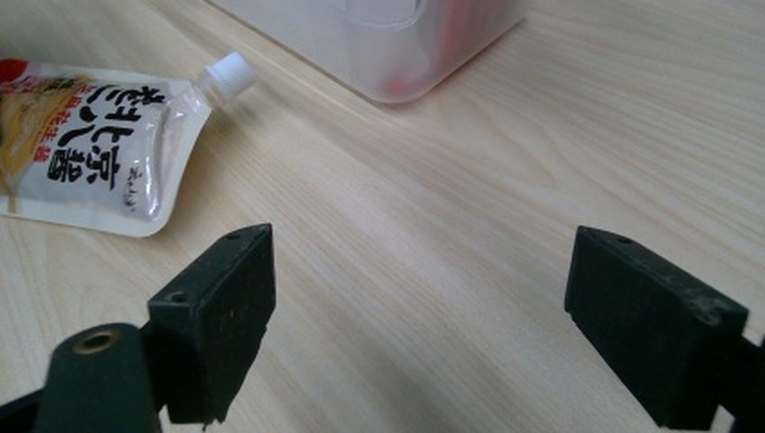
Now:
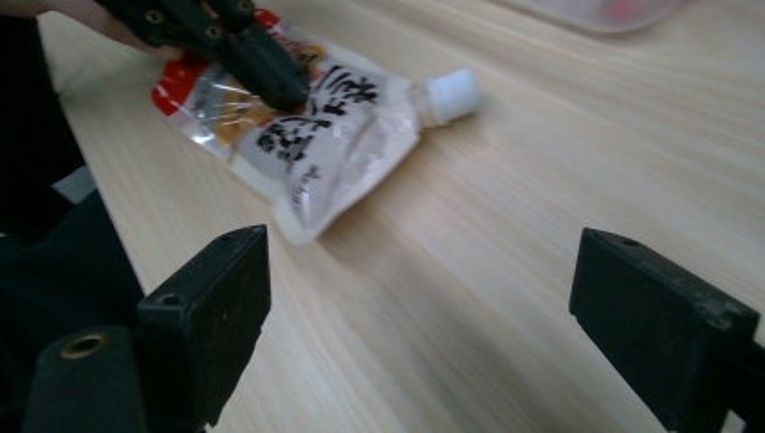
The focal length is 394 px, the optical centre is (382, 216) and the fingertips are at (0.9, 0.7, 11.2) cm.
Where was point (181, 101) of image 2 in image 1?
out of view
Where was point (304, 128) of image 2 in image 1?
[103, 143]
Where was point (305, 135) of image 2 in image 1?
[110, 148]
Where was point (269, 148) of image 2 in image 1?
[74, 177]
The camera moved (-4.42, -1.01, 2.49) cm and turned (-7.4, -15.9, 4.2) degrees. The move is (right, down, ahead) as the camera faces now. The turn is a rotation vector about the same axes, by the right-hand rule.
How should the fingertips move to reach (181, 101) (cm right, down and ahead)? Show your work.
Match in image 1: out of view, so can't triangulate
Depth by eye ~ 20.0 cm
Right of the camera = (x - centre x) * depth / focal length = (181 - 382) * 20.0 / 394 = -10.2 cm
Down from the camera = (y - centre y) * depth / focal length = (101 - 216) * 20.0 / 394 = -5.8 cm
From the fingertips = (right, down, depth) - fingertips = (-10.2, -5.8, 20.0) - (0.9, 0.7, 11.2) = (-11.1, -6.5, 8.8) cm
Would closing now pinch that exact spot? no
